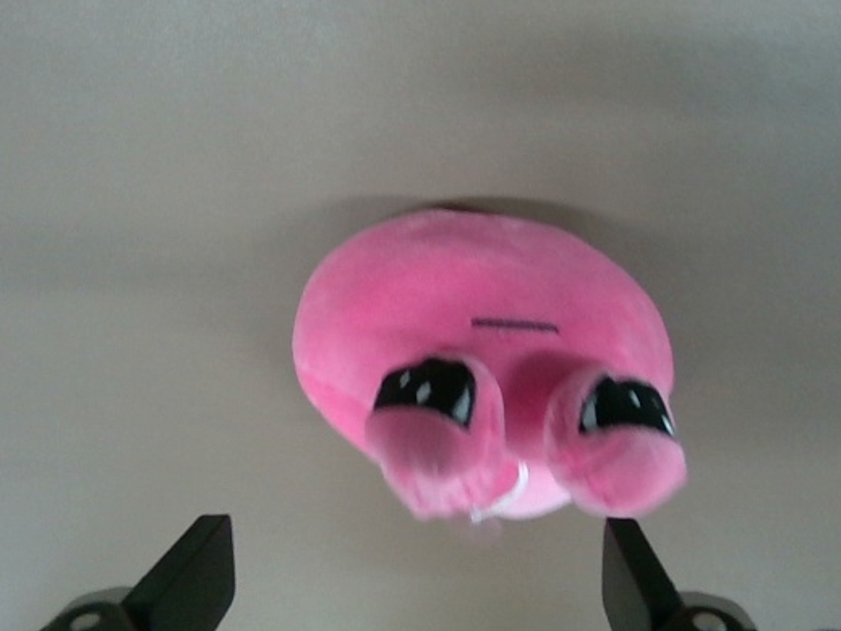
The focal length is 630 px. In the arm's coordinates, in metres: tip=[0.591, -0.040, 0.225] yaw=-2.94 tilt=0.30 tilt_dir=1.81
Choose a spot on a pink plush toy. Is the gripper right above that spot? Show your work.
Pink plush toy: at (475, 349)
Going straight down, the gripper lands at: (422, 479)
Error right in the image ≈ 0.019 m
Error up in the image ≈ 0.013 m
Image right, in the arm's axes = (cos(yaw), sin(yaw)) = (cos(-2.94), sin(-2.94)) = (-0.980, -0.200)
Image up, in the arm's axes = (-sin(yaw), cos(yaw)) = (0.200, -0.980)
Move = error right * image right + error up * image up = 0.019 * (-0.980, -0.200) + 0.013 * (0.200, -0.980) = (-0.016, -0.017) m
Target = tip + move = (0.591, -0.040) + (-0.016, -0.017) = (0.575, -0.057) m
Length of the move = sqrt((-0.016)^2 + (-0.017)^2) = 0.023 m
Lined up (within 0.02 m)? 0.023 >= 0.02, so no
